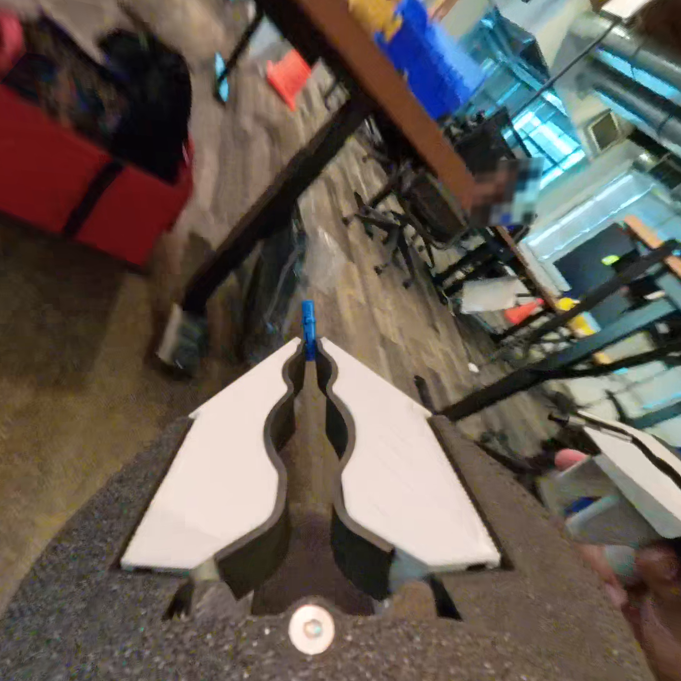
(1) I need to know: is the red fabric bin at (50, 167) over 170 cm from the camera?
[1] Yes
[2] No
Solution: 2
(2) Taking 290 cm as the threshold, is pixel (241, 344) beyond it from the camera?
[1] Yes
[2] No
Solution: 2
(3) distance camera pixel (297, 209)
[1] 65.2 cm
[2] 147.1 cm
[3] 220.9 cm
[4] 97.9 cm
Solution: 4
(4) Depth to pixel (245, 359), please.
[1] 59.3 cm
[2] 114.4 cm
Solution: 2
